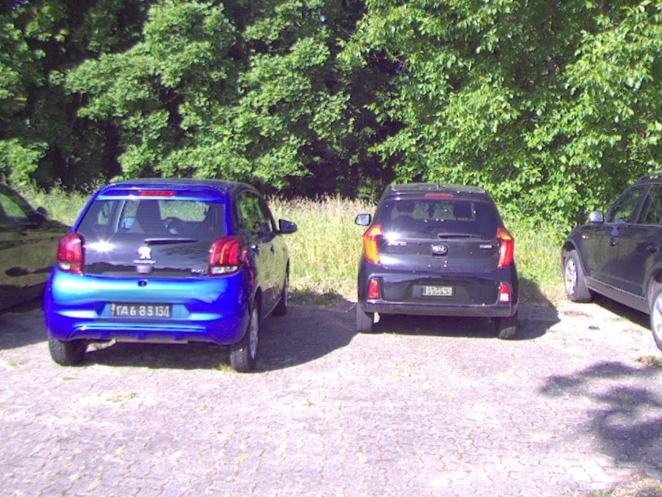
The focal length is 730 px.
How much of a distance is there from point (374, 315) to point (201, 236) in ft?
9.22

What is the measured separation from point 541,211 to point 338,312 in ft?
29.6

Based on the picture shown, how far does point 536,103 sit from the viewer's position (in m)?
14.5

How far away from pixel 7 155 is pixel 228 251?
15.0 metres

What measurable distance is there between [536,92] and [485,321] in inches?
325

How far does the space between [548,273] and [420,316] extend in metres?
3.19

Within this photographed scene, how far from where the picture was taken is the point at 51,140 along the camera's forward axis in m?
23.6

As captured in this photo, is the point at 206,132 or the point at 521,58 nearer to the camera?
the point at 521,58

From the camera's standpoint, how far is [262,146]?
1866 centimetres

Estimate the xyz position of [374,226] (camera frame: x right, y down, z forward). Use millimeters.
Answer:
(427, -203, 6945)

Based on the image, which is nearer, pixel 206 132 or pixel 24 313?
pixel 24 313

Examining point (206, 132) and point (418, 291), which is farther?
point (206, 132)

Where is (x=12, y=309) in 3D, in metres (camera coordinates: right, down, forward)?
(-3.31, 0.60, 7.78)

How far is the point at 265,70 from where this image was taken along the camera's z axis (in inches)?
708

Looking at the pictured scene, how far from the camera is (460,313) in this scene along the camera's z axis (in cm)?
810

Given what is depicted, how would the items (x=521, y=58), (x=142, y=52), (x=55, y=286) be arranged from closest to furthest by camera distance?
(x=55, y=286) < (x=521, y=58) < (x=142, y=52)

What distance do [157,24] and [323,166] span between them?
31.7 ft

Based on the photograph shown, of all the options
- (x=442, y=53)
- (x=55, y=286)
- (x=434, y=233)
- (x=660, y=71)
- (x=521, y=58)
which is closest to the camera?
(x=55, y=286)

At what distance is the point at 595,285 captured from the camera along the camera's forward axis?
8698 millimetres

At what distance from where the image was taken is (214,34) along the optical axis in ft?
58.5

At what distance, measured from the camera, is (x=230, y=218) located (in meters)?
5.66

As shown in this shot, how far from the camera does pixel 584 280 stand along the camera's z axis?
9195 millimetres

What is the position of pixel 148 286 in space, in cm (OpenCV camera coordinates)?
(-136, 27, 553)
